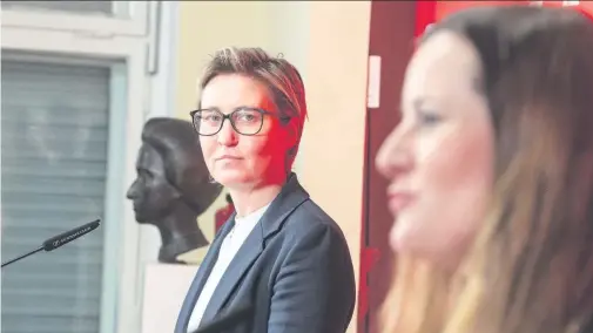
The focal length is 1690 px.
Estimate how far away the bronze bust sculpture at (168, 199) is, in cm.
336.3
